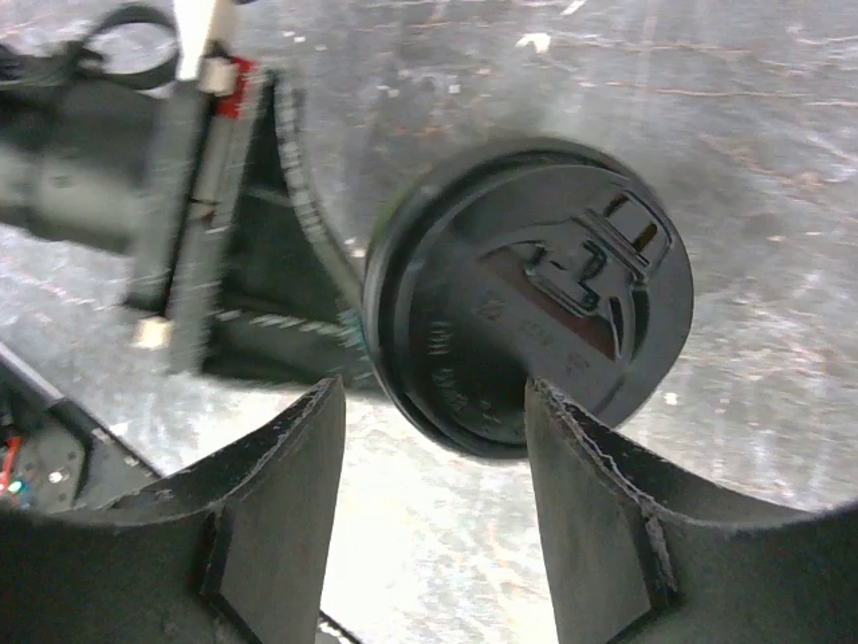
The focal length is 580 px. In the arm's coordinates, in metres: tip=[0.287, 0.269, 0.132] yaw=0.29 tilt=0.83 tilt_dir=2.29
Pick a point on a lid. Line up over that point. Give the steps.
Lid: at (527, 278)
Spot straight below the gripper: (433, 389)
Gap right in the image ≈ 0.022 m
Gap up in the image ≈ 0.029 m
Image right, in the arm's axes = (cos(yaw), sin(yaw)) = (cos(0.29), sin(0.29)) = (0.958, 0.286)
Image up, in the arm's axes = (-sin(yaw), cos(yaw)) = (-0.286, 0.958)
Move = gap right × image right + gap up × image up = 0.022 × (0.958, 0.286) + 0.029 × (-0.286, 0.958) = (0.013, 0.034) m
Target = tip + move = (0.287, 0.269) + (0.013, 0.034) = (0.300, 0.303) m
Length of the move = √(0.013² + 0.034²) = 0.036 m
Lined up already (within 0.02 m)? 0.036 ≥ 0.02, so no
